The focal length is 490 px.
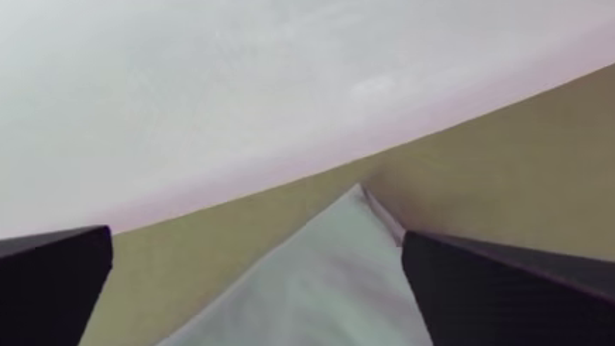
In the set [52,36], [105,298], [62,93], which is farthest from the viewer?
[105,298]

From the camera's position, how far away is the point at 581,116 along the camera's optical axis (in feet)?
0.70

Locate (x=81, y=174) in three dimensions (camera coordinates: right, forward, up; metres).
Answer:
(-0.127, 0.254, -0.003)

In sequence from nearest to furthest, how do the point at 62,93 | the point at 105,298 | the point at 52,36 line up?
the point at 52,36
the point at 62,93
the point at 105,298

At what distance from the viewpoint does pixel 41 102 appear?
21.4 centimetres

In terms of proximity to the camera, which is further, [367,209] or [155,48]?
[367,209]

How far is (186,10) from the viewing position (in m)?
0.19

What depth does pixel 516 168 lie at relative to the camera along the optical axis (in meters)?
0.21

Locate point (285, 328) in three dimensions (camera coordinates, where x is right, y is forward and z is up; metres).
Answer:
(-0.009, 0.211, -0.070)

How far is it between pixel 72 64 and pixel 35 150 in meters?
0.07

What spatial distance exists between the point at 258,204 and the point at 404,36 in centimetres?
11.2

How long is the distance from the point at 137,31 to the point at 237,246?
0.378 ft

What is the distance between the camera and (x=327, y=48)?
22.4 centimetres

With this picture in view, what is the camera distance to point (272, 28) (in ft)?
0.69

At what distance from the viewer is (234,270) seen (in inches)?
9.24

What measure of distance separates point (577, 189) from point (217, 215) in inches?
7.09

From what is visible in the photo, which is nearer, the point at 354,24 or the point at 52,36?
the point at 52,36

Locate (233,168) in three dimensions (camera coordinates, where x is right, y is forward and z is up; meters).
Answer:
(-0.041, 0.267, 0.002)

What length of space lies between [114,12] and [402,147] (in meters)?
0.15

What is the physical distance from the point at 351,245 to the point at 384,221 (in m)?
0.02

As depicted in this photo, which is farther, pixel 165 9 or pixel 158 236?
pixel 158 236

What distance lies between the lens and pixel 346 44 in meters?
0.22

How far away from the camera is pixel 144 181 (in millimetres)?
265
